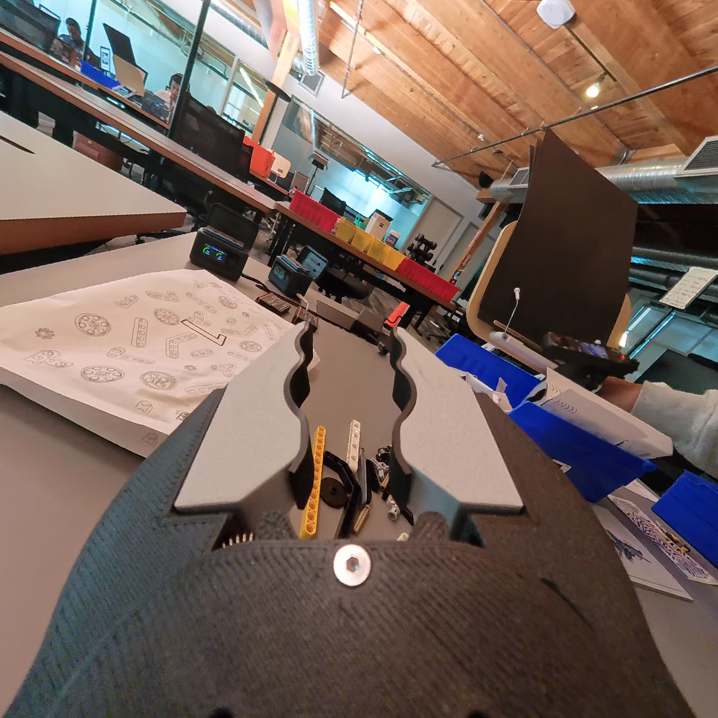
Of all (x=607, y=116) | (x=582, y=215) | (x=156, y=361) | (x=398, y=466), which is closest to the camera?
(x=398, y=466)

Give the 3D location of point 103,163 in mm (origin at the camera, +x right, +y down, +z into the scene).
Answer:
(-2770, -2117, 3282)

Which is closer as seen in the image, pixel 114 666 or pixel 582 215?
pixel 114 666

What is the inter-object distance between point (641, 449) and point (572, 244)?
0.395 m

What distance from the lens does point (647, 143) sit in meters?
3.762

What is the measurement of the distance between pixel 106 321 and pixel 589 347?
0.586 m

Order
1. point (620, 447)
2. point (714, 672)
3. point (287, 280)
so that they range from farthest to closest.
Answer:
point (287, 280) → point (620, 447) → point (714, 672)

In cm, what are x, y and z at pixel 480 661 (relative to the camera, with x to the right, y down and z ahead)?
(1.6, 4.0, 4.1)

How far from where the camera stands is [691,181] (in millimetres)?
2635

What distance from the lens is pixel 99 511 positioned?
0.143 meters

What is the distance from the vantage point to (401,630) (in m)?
0.044

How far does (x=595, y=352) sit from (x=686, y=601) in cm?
31.8

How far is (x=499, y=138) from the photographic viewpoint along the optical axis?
16.001 ft

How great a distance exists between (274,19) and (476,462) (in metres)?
6.484

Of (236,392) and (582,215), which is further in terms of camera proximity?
(582,215)

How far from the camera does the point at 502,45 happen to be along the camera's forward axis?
343.0 centimetres

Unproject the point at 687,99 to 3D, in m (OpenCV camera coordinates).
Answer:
(2.969, -2.349, 2.776)

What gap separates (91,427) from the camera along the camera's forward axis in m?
0.167

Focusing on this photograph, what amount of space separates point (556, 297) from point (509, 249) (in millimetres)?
132

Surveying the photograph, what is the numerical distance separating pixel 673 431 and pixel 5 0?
3564mm

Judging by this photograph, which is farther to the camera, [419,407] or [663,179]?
[663,179]

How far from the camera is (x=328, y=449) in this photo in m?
0.265

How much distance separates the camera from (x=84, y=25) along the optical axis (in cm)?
387.5
